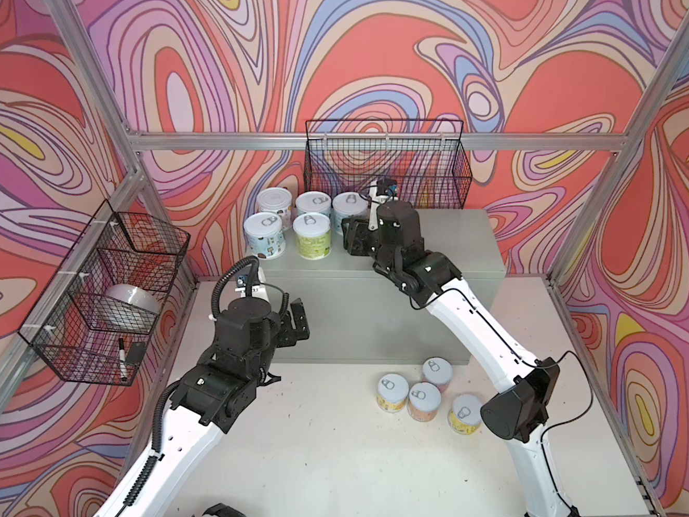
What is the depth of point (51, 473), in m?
0.696
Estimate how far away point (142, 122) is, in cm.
88.8
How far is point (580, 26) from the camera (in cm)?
77.5
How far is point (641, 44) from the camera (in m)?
0.795
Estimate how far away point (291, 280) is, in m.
0.801
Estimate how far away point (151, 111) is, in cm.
87.2
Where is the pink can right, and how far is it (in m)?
(435, 370), 0.953 m
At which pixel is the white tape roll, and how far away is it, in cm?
(126, 305), 70.7 cm
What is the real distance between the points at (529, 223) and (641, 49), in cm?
44.9
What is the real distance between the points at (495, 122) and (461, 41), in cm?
20.1
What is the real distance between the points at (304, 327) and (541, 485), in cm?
46.7
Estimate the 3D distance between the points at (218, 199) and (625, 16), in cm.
100.9
